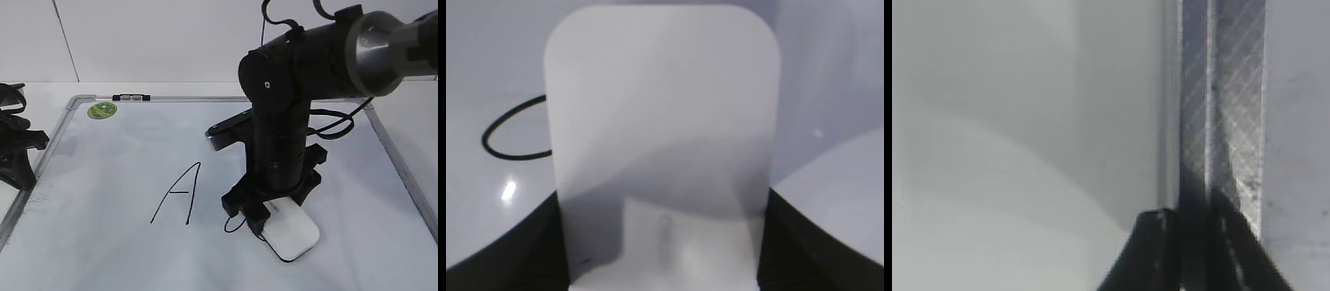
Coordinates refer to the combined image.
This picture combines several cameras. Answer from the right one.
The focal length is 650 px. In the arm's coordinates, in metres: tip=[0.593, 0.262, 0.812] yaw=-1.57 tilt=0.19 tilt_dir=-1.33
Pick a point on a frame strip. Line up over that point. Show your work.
Frame strip: pixel (1193, 244)
Going straight down, the gripper lands at: (1168, 204)
Gap right in the picture ≈ 0.002 m
Gap up in the picture ≈ 0.002 m
Picture right, in the arm's axes = (cos(yaw), sin(yaw)) = (cos(-1.57), sin(-1.57)) = (0.001, -1.000)
Picture up, in the arm's axes = (-sin(yaw), cos(yaw)) = (1.000, 0.001)
Move = gap right × picture right + gap up × picture up = 0.002 × (0.001, -1.000) + 0.002 × (1.000, 0.001) = (0.002, -0.002) m
Target = tip + move = (0.593, 0.262) + (0.002, -0.002) = (0.595, 0.260) m
Length of the move = √(0.002² + (-0.002)²) = 0.003 m
Already lined up (within 0.02 m)? 0.003 < 0.02, so yes
